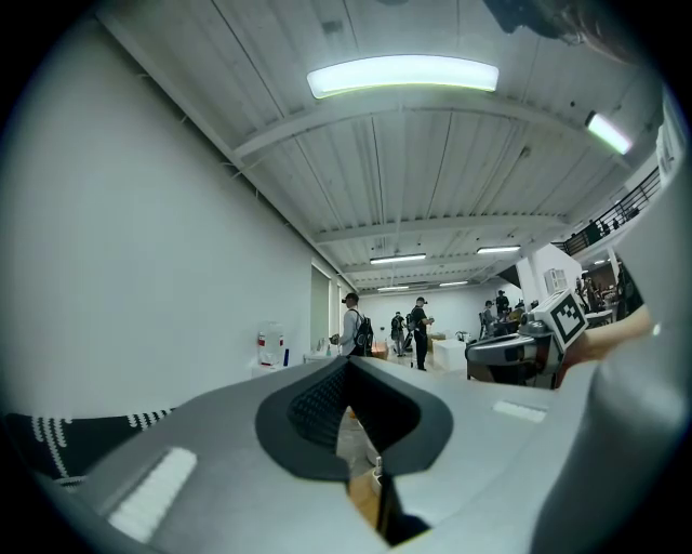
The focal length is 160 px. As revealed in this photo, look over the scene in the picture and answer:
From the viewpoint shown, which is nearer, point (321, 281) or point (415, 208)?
point (415, 208)

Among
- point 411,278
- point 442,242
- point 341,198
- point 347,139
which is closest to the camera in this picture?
point 347,139

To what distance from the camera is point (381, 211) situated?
92.75 inches

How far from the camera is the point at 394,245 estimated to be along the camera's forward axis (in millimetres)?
3419

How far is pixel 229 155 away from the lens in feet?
3.606

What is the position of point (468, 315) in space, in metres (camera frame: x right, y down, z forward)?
(4.085, 1.217, 4.560)

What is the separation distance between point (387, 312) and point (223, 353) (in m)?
4.646

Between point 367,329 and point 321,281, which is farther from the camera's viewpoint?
point 321,281

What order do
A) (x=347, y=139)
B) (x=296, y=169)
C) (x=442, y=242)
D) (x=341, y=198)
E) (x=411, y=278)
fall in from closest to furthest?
1. (x=347, y=139)
2. (x=296, y=169)
3. (x=341, y=198)
4. (x=442, y=242)
5. (x=411, y=278)

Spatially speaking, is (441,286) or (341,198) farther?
(441,286)

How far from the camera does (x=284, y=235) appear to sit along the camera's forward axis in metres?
2.276

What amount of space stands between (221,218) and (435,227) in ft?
9.412

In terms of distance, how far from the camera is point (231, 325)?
1263 millimetres

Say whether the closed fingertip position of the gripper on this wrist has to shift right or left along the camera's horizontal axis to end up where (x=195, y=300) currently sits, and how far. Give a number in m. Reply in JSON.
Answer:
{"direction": "left", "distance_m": 1.106}

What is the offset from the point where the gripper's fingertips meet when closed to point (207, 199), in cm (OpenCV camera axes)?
(-116.7, -72.1, 95.9)

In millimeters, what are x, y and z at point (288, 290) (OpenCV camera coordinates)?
(-790, 172, 2246)

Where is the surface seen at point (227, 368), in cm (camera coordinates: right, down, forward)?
(-99.4, 77.1, 112.4)

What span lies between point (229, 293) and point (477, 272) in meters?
6.108

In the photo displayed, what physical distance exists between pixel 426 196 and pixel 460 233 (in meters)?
1.505

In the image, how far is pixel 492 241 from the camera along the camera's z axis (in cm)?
311.6

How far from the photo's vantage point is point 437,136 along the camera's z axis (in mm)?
1169

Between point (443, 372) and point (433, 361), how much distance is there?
1.083m

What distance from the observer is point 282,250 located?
2204 mm

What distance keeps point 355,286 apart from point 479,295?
4.250 m

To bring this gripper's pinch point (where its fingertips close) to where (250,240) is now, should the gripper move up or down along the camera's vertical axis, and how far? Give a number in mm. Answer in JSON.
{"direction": "up", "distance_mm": 457}

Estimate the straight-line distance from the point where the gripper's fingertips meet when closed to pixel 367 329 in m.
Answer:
2.216

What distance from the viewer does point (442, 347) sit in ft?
12.396
